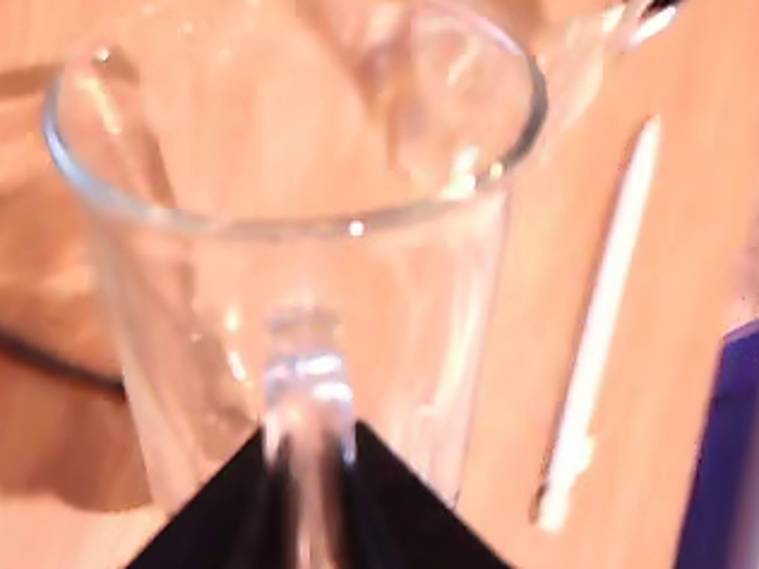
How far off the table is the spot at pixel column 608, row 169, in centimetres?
0.0 centimeters
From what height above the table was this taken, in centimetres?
34.3 centimeters
